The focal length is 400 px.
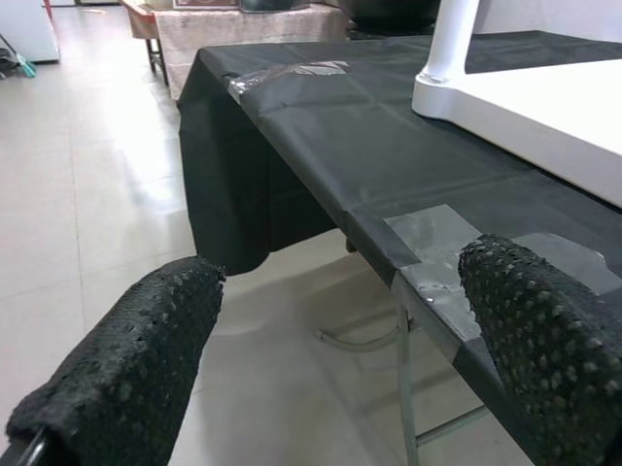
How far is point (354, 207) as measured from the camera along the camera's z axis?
12.05 inches

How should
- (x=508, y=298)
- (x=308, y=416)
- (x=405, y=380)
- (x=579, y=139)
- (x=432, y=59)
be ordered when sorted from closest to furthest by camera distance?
(x=508, y=298)
(x=579, y=139)
(x=432, y=59)
(x=405, y=380)
(x=308, y=416)

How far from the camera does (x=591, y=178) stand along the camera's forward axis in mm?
330

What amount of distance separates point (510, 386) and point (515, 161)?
35.0 centimetres

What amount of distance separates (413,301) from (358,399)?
2.530ft

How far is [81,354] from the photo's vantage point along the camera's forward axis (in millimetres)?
61

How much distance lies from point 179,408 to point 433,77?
0.457 metres

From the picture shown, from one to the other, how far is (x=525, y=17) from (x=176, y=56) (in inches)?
37.73

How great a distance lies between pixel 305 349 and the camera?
1032 mm

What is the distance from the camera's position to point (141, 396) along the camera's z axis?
6.3 cm

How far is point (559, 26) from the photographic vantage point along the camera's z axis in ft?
3.184

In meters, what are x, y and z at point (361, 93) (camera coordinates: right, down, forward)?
(0.054, -0.181, 0.520)

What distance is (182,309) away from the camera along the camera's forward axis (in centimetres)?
7.9

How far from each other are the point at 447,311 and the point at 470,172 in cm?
18.1

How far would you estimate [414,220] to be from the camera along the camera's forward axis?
29.1 centimetres

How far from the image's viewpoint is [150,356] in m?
0.065

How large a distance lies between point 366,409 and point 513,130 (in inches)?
28.73

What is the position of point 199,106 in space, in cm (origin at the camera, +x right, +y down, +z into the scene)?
(-23.6, -24.6, 77.4)

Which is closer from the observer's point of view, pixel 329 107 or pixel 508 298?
pixel 508 298

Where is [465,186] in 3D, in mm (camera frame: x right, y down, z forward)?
(122, -37, 334)

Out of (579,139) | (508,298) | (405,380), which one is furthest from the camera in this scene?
(405,380)

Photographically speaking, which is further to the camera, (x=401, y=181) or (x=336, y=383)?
(x=336, y=383)

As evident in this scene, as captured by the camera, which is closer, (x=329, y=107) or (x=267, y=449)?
(x=329, y=107)
